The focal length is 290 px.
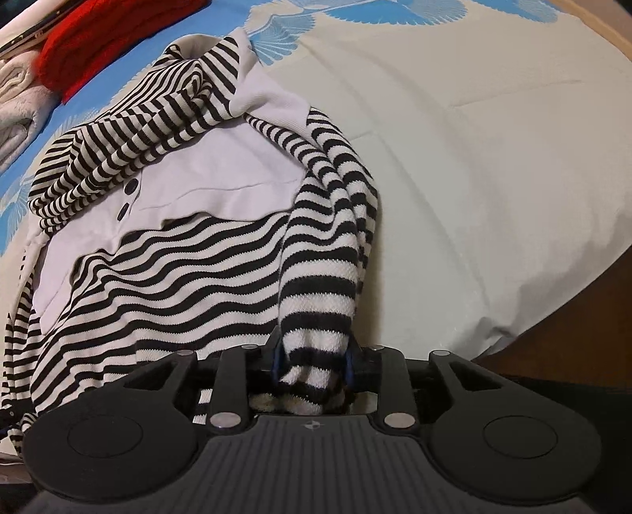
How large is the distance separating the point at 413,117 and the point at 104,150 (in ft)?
1.125

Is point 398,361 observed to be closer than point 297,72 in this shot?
Yes

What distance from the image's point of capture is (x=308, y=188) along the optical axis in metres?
0.174

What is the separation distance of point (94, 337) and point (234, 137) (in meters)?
0.228

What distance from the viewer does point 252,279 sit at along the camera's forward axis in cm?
19.5

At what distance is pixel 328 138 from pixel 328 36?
25.9 centimetres

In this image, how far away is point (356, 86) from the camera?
26.1cm

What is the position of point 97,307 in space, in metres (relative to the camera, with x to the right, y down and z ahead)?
(-0.190, 0.038, 0.211)

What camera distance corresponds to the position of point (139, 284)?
211mm

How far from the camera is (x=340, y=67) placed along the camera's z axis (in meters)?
0.281

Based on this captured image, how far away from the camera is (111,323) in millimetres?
202

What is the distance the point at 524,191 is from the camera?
0.595 feet

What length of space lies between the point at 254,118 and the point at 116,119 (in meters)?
0.183

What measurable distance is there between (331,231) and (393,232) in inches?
2.44

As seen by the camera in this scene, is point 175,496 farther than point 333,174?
No

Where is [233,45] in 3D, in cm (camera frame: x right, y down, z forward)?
(-10.7, -29.9, 31.4)

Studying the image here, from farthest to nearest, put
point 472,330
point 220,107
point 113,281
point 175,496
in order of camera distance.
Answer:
point 220,107 → point 113,281 → point 472,330 → point 175,496

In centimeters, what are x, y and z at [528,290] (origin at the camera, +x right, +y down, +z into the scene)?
(14.3, 1.8, 15.6)

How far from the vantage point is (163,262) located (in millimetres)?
214

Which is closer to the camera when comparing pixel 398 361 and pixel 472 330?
pixel 398 361

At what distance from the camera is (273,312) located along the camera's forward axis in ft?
0.594

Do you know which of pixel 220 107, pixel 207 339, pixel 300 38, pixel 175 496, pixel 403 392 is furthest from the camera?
pixel 300 38

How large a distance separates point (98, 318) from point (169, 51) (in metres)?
0.375
